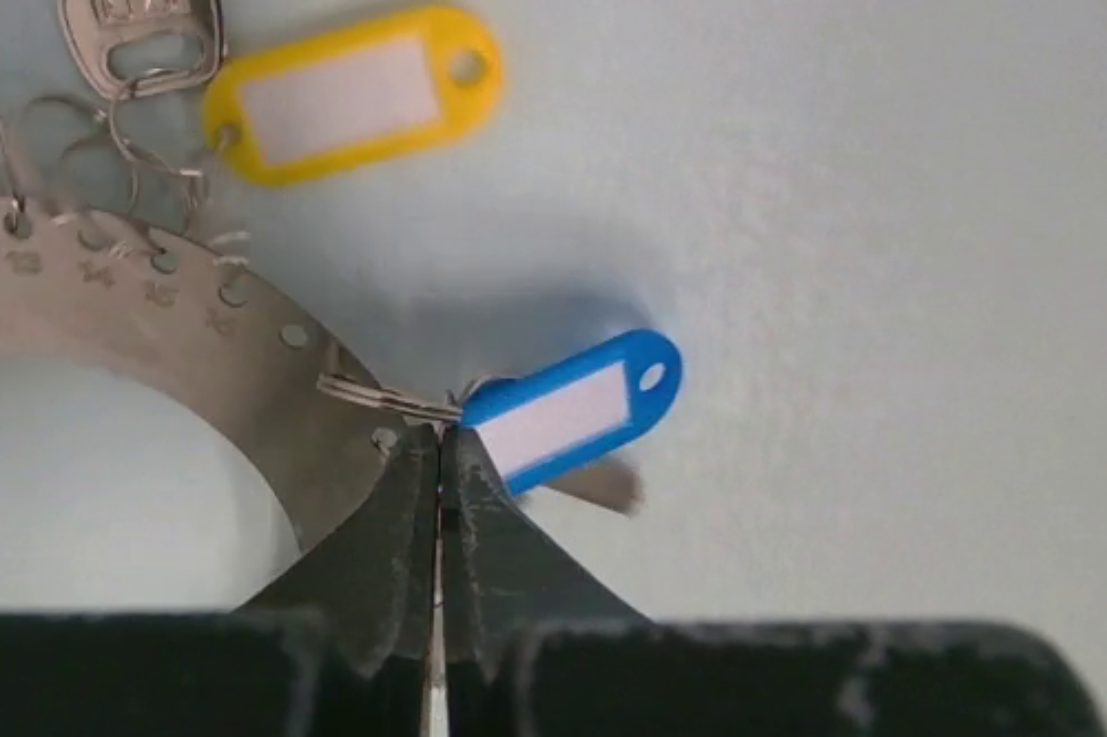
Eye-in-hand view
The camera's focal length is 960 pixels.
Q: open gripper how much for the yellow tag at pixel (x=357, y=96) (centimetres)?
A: Roughly 2.2 centimetres.
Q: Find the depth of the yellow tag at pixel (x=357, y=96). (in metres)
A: Roughly 0.157 metres.
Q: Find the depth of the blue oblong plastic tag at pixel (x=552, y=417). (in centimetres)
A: Roughly 16.5 centimetres.
